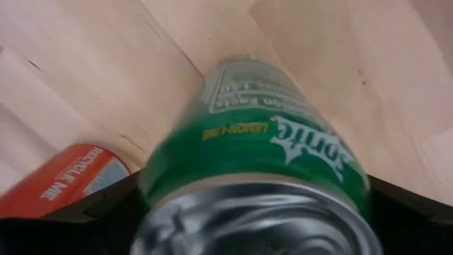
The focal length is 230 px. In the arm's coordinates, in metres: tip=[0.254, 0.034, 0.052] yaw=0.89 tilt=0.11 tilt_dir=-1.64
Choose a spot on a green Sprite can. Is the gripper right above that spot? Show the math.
Green Sprite can: at (255, 186)
Where the gripper would land: (247, 120)
Error right in the image ≈ 0.001 m
Error up in the image ≈ 0.029 m (measured in the arm's xy plane; from this camera angle, the point appears below the landing spot)
Image right, in the arm's axes = (cos(yaw), sin(yaw)) = (cos(0.89), sin(0.89)) = (0.629, 0.777)
Image up, in the arm's axes = (-sin(yaw), cos(yaw)) = (-0.777, 0.629)
Move = error right · image right + error up · image up = 0.001 · (0.629, 0.777) + 0.029 · (-0.777, 0.629) = (-0.022, 0.019) m
Goal = tip + move = (0.254, 0.034) + (-0.022, 0.019) = (0.232, 0.053) m
Distance to move = √((-0.022)² + 0.019²) = 0.029 m
Lined up (within 0.02 m)? 0.029 ≥ 0.02, so no
